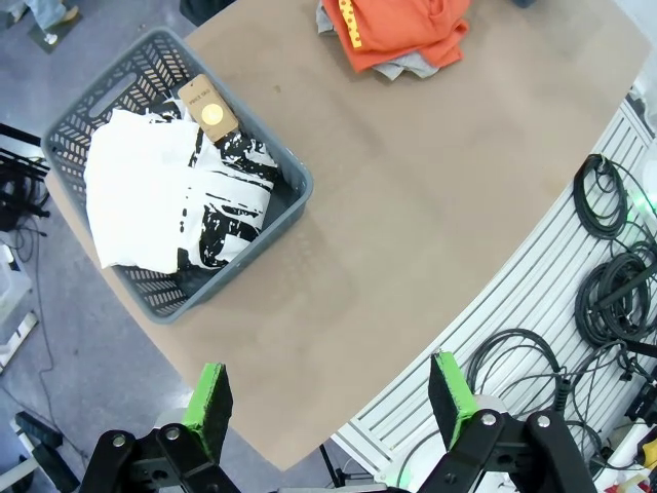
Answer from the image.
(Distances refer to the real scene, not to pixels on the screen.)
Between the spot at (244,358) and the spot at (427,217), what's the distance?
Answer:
31.2 centimetres
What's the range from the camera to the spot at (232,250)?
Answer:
40.8 centimetres
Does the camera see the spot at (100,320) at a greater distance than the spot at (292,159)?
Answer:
yes
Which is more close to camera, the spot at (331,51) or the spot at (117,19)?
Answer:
the spot at (331,51)
